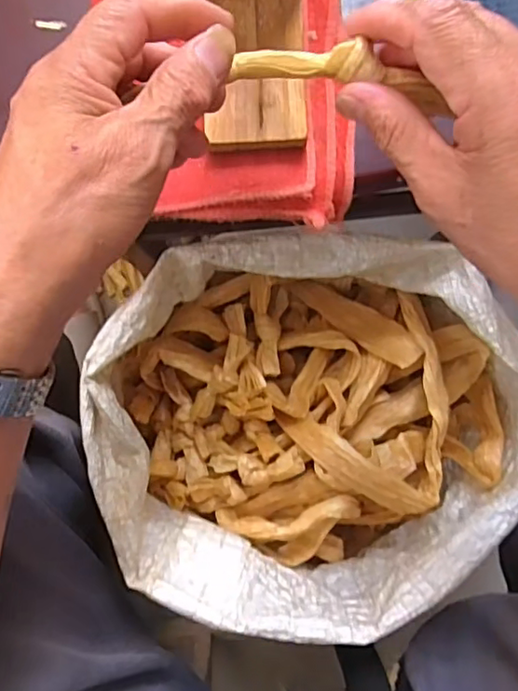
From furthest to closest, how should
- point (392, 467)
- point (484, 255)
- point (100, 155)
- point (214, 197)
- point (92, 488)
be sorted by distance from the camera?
point (392, 467) → point (92, 488) → point (214, 197) → point (484, 255) → point (100, 155)

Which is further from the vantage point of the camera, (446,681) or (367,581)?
(367,581)

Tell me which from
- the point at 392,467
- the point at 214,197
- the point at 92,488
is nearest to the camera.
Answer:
the point at 214,197

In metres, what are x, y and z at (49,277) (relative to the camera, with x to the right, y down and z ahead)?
(-0.074, -0.024, 0.205)

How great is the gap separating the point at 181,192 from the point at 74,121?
15.0cm

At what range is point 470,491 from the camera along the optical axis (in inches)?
18.88

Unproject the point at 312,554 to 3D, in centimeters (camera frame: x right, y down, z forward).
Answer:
(4.4, 17.2, 48.4)

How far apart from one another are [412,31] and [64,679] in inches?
14.50

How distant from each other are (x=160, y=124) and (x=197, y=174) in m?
0.136

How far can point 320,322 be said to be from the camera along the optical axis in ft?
1.687

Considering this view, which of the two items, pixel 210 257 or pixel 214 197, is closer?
pixel 214 197

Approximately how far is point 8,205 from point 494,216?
174 mm

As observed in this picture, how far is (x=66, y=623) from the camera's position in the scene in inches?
14.47

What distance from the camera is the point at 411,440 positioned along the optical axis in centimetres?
47.8

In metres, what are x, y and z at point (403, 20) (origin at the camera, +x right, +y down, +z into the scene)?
(0.054, -0.122, 0.217)

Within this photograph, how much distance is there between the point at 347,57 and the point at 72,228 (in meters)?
0.134

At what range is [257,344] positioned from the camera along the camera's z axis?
501 mm

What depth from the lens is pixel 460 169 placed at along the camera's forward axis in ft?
0.723

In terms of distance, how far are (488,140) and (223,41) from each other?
0.364 feet

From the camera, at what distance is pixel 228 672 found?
2.393ft

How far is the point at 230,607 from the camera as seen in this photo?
0.392 meters

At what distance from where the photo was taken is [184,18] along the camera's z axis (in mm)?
231

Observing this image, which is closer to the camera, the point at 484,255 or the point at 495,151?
the point at 495,151
